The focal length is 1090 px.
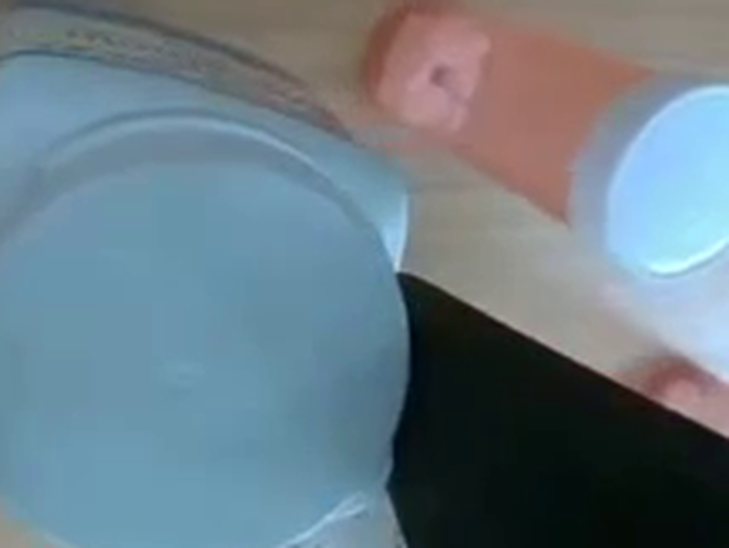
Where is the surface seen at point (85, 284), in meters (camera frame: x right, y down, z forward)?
(-0.023, 0.001, 0.089)

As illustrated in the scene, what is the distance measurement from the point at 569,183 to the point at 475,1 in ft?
0.250

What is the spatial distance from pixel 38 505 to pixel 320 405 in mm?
26

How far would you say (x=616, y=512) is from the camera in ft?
0.243

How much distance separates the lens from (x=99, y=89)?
0.352 feet

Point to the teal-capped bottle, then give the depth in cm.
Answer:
(176, 331), 9.2 cm

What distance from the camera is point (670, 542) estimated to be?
70 millimetres

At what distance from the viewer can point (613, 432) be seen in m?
0.080

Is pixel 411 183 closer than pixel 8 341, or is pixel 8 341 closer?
pixel 8 341

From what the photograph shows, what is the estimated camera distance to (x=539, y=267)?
25.3 centimetres

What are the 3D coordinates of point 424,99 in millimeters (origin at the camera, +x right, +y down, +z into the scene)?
(10, -29, 190)

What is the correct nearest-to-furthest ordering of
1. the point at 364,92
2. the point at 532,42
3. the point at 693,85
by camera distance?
1. the point at 693,85
2. the point at 532,42
3. the point at 364,92

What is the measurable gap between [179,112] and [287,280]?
2.1 cm

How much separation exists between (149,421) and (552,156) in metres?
0.081

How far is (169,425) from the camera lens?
95mm

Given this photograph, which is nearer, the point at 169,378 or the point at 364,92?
the point at 169,378

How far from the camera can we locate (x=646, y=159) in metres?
0.146

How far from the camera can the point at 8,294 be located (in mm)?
88
